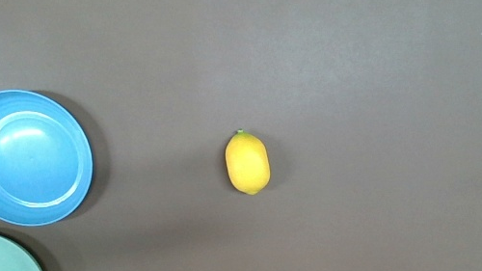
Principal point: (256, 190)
Tell me the x, y and z of the lemon as seen from the camera, in meters, with x right, y up, z backward.
(-0.010, 0.034, -0.504)
